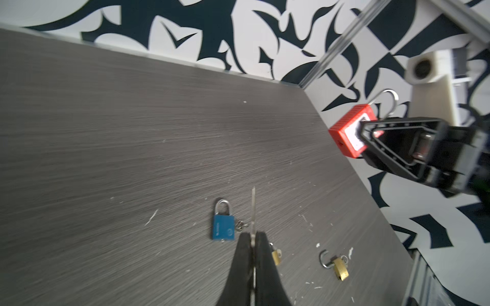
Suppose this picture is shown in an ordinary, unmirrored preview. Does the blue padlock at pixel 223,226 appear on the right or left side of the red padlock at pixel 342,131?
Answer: left
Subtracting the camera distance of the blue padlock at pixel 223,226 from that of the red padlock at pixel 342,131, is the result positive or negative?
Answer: negative
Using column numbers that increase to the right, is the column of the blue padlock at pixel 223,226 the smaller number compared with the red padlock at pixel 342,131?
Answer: yes
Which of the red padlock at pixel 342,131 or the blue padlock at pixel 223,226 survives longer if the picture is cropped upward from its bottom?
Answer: the red padlock
